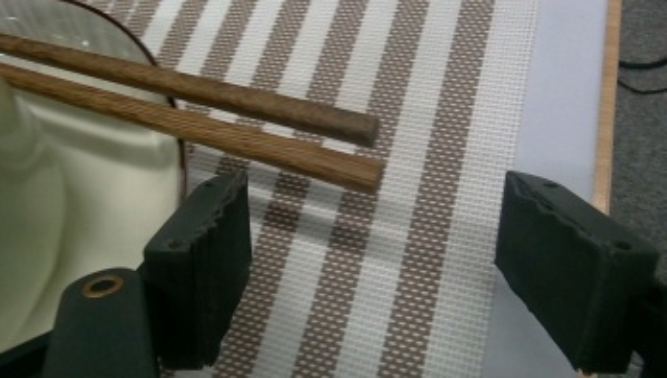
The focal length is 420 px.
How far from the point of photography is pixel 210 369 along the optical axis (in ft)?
0.403

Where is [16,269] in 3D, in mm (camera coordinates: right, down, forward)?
(-76, 19, 100)

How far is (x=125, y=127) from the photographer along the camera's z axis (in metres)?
0.148

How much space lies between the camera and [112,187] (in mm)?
144

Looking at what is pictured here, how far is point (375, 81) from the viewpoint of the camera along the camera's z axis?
0.145 m

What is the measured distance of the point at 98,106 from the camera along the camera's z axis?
0.417 feet

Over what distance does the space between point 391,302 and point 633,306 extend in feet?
0.207

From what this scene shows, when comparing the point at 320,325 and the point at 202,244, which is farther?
the point at 320,325

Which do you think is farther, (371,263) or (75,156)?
(75,156)

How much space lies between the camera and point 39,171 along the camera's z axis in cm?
10.8

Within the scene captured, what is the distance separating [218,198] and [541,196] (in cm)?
6.4

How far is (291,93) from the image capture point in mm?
150

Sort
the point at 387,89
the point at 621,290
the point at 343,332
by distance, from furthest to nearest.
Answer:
the point at 387,89 → the point at 343,332 → the point at 621,290

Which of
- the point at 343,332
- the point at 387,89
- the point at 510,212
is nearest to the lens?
the point at 510,212

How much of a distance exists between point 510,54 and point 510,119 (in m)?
0.025

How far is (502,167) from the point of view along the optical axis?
12.7 centimetres

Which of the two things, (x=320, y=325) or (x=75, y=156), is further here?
(x=75, y=156)

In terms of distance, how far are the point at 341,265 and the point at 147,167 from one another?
7.4 centimetres

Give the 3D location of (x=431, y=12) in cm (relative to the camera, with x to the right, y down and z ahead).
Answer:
(3.6, -6.5, 15.0)

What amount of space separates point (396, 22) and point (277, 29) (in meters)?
0.046

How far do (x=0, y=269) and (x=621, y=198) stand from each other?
86.2 cm

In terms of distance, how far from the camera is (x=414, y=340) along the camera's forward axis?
0.378ft

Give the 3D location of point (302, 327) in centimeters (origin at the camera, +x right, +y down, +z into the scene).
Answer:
(-0.9, 4.0, 12.2)
